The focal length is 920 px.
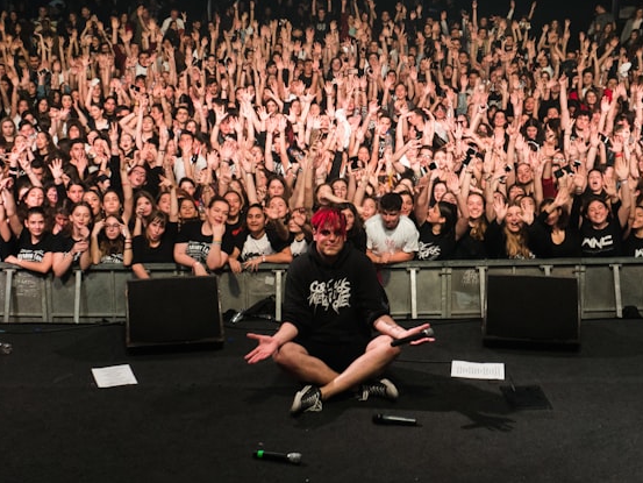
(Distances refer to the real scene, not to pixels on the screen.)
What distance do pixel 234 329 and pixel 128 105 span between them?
490 cm

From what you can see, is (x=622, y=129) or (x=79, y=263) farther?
(x=622, y=129)

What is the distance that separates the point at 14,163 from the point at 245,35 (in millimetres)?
5627

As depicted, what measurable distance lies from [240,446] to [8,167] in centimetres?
504

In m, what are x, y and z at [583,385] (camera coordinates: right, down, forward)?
(1.78, 0.98, 6.28)

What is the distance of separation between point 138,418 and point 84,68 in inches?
295

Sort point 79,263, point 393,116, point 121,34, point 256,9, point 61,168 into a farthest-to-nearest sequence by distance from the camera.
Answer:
point 256,9 → point 121,34 → point 393,116 → point 61,168 → point 79,263

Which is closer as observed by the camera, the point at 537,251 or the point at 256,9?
the point at 537,251

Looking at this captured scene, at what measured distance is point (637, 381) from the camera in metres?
6.37

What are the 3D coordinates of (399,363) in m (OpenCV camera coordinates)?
(0.58, 0.90, 6.84)

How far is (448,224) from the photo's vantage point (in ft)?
26.0

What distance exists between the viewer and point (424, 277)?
765 cm

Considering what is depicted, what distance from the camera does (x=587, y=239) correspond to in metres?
7.92

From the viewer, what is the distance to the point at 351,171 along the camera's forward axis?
9.02 metres

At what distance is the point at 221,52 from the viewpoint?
44.1 ft

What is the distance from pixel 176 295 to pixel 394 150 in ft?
14.2

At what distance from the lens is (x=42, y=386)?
6349 mm

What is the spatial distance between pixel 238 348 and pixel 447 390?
5.78ft

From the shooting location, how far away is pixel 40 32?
13.9 m

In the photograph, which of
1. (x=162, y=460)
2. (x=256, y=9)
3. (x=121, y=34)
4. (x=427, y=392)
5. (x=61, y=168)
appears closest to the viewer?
(x=162, y=460)

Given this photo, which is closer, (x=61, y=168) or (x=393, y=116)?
(x=61, y=168)

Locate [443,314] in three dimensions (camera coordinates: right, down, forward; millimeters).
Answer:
(1024, 614, 7739)

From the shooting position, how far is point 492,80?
41.7ft
